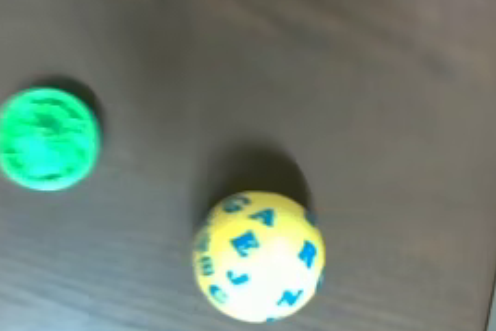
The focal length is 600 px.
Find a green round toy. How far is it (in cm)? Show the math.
Pixel: (45, 130)
Edge pixels: (45, 87), (45, 189)
Apparent span = 189 − 87 = 102 px
True span ≈ 5.2 cm
Depth = focal length × true span / apparent span = 600 × 5.2 / 102 = 30.6 cm
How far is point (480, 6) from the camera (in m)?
0.356
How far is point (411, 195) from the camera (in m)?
0.353
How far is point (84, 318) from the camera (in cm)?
33.2
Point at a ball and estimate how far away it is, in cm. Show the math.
Pixel: (258, 257)
Edge pixels: (193, 256), (324, 256)
Apparent span = 324 − 193 = 131 px
True span ≈ 6.3 cm
Depth = focal length × true span / apparent span = 600 × 6.3 / 131 = 28.9 cm
